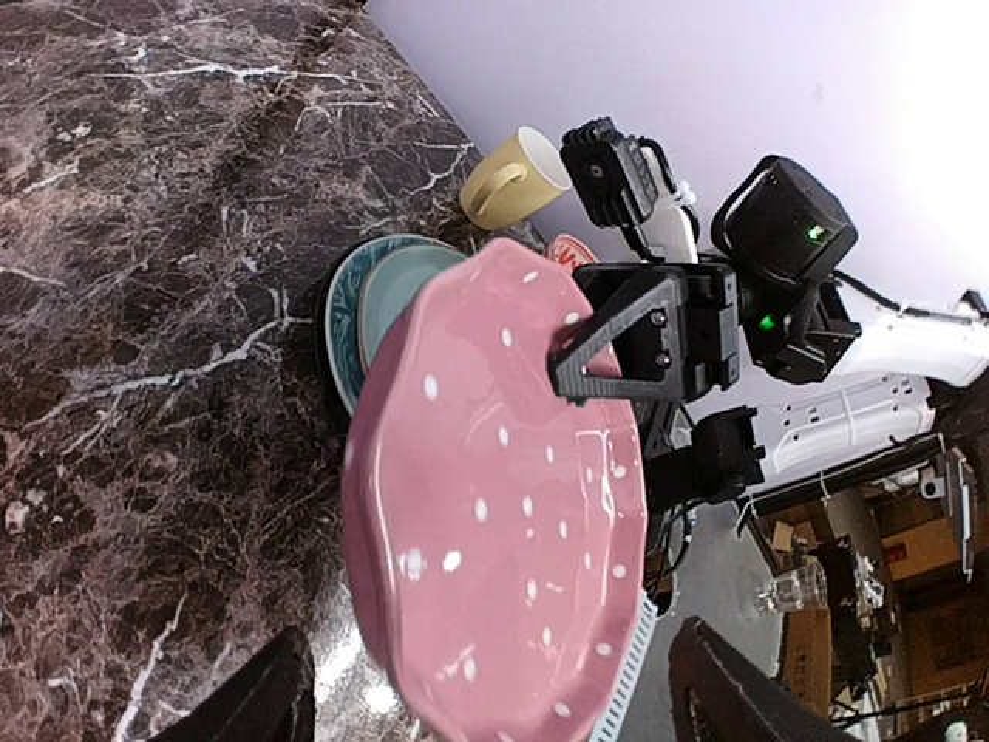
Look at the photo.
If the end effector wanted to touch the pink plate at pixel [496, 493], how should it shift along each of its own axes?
2 mm to the right, 27 mm down, 88 mm forward.
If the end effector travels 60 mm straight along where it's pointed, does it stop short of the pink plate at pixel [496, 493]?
Yes.
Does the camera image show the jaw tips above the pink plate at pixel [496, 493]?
No.
